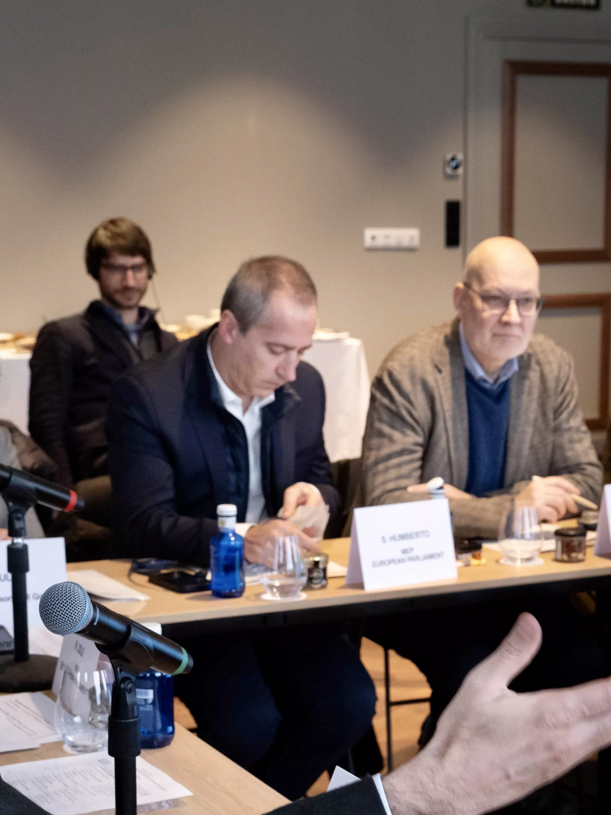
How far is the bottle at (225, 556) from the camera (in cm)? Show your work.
Opposite edges: (226, 503), (227, 597)
Physical span ~ 17.1 cm
Span in pixels = sqrt((227 - 226)**2 + (597 - 503)**2) = 94 px
Focal length ~ 1830 px
Depth = focal length * physical span / span in pixels = 1830 * 17.1 / 94 = 332.9 cm
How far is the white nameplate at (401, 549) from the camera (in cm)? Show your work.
Opposite edges: (347, 564), (456, 563)
Physical span ~ 20.3 cm
Span in pixels = sqrt((456 - 347)**2 + (564 - 563)**2) = 109 px
Depth = focal length * physical span / span in pixels = 1830 * 20.3 / 109 = 340.8 cm
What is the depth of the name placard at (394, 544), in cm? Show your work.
Opposite edges: (347, 564), (456, 563)
Physical span ~ 20.3 cm
Span in pixels = sqrt((456 - 347)**2 + (564 - 563)**2) = 109 px
Depth = focal length * physical span / span in pixels = 1830 * 20.3 / 109 = 340.8 cm
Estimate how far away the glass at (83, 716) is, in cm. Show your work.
Opposite edges: (85, 669), (78, 753)
Physical span ~ 11.1 cm
Span in pixels = sqrt((85 - 78)**2 + (753 - 669)**2) = 84 px
Depth = focal length * physical span / span in pixels = 1830 * 11.1 / 84 = 241.8 cm
